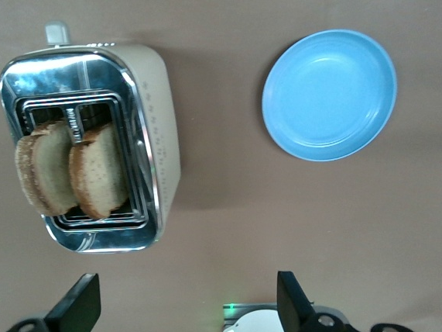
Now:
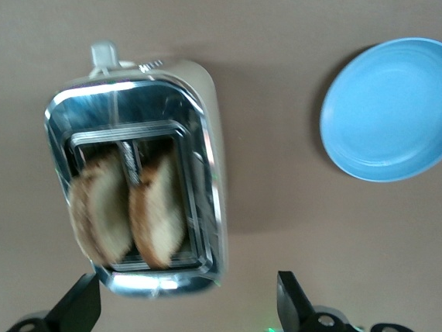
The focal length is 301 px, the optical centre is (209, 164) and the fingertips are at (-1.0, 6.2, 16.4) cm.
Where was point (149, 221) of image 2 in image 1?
[86, 175]
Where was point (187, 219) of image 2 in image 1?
[126, 178]
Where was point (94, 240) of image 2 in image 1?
[38, 189]
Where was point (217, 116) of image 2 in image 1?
[169, 97]
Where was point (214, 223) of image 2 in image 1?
[146, 181]
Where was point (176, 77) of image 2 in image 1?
[110, 51]
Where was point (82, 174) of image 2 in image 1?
[31, 134]
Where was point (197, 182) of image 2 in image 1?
[131, 144]
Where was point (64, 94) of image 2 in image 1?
[15, 63]
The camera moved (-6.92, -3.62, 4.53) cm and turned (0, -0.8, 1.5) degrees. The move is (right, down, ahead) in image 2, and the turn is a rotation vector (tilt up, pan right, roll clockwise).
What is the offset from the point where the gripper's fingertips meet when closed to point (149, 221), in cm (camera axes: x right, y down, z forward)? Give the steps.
In image 1: (86, 175)
Lens distortion: small
Without the rotation = (86, 175) rotated by (0, 0.8, -1.5) degrees = (91, 178)
Parallax in x = 91 - 149 = -58 px
Pixels from centre = 91 - 209 = -118 px
Depth = (focal length · move right - pixels from centre · move ahead) / parallax = (301 · (-6.92) - (-118) · 4.53) / (-58) = (-2082.92 - (-534.54)) / (-58) = -1548.38 / (-58) = 26.7 cm
Right of the camera = (x - centre x) · depth / focal length = (149 - 209) · 26.7 / 301 = -5.3 cm
Down from the camera = (y - centre y) · depth / focal length = (221 - 164) · 26.7 / 301 = 5.1 cm
Offset = (right, down, depth) - fingertips = (-5.3, 5.1, 26.7) - (-1.0, 6.2, 16.4) = (-4.3, -1.1, 10.3) cm
Between the fingers? no
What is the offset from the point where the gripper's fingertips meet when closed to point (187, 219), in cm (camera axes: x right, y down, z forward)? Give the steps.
In image 1: (126, 178)
Lens distortion: small
Without the rotation = (126, 178) rotated by (0, 0.8, -1.5) degrees = (131, 180)
Parallax in x = 131 - 187 = -56 px
Pixels from centre = 131 - 209 = -78 px
Depth = (focal length · move right - pixels from centre · move ahead) / parallax = (301 · (-6.92) - (-78) · 4.53) / (-56) = (-2082.92 - (-353.34)) / (-56) = -1729.58 / (-56) = 30.9 cm
Right of the camera = (x - centre x) · depth / focal length = (187 - 209) · 30.9 / 301 = -2.3 cm
Down from the camera = (y - centre y) · depth / focal length = (219 - 164) · 30.9 / 301 = 5.6 cm
Offset = (right, down, depth) - fingertips = (-2.3, 5.6, 30.9) - (-1.0, 6.2, 16.4) = (-1.3, -0.6, 14.5) cm
Between the fingers? no
